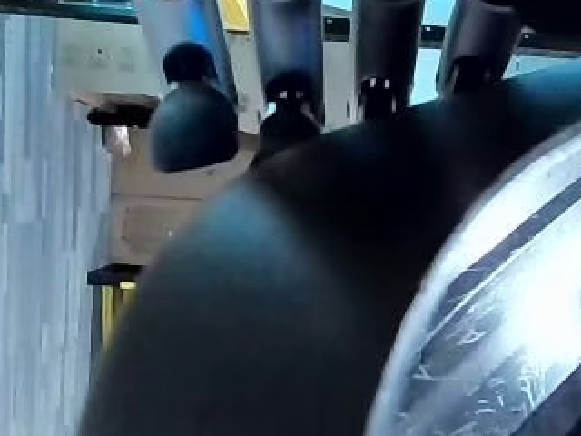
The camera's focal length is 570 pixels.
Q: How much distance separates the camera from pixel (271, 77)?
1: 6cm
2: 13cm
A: 2
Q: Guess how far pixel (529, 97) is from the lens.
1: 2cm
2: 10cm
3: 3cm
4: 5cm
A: 2
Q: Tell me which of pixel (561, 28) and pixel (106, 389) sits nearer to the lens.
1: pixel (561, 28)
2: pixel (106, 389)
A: 1
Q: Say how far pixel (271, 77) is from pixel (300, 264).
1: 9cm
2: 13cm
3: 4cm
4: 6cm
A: 4
